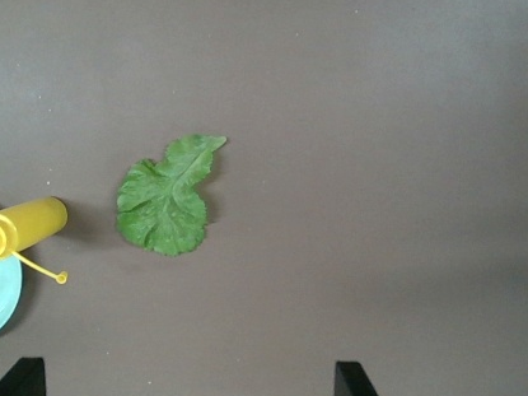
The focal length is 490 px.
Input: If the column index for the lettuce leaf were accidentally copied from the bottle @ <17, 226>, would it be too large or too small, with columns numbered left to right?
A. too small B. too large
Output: A
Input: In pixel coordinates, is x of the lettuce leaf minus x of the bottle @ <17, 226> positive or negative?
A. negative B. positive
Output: B
